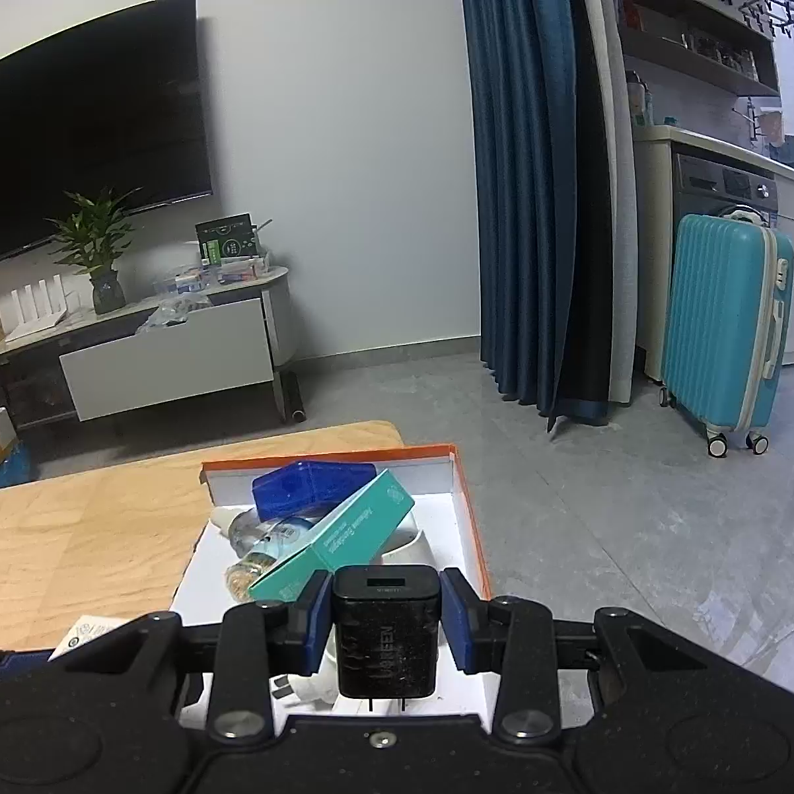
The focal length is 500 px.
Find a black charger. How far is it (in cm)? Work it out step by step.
Position in the image: (385, 631)
Opposite edges: (335, 632), (438, 632)
Apparent size = 438 - 335 = 103 px
True size: about 2.6 cm
Distance from the camera = focal length * true size / apparent size = 500 * 2.6 / 103 = 12.6 cm
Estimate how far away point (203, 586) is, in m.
0.361
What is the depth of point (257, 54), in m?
1.194
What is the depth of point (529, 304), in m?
1.313
